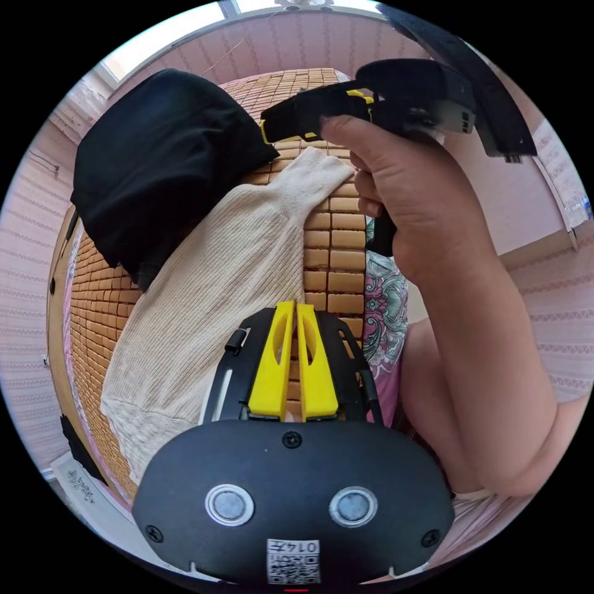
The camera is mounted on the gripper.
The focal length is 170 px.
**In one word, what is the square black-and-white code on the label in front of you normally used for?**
Scanning

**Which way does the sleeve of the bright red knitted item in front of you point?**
The knitted item is cream, not red.

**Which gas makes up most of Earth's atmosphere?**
Nitrogen

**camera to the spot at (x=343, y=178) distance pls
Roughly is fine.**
22 centimeters

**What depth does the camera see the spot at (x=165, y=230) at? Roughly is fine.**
22 centimeters

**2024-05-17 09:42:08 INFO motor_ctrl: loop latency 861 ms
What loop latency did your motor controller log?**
The logged loop latency was 861 ms.

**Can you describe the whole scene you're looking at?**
A cream ribbed knit garment and a heap of black fabric lie on a mat of brown tiles. A person at the right is holding a black device with yellow parts, and a black gripper with yellow fingers is in the foreground. The walls are pale pink, and there is a bright window at the top.

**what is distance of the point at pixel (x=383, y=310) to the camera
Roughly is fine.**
23 centimeters

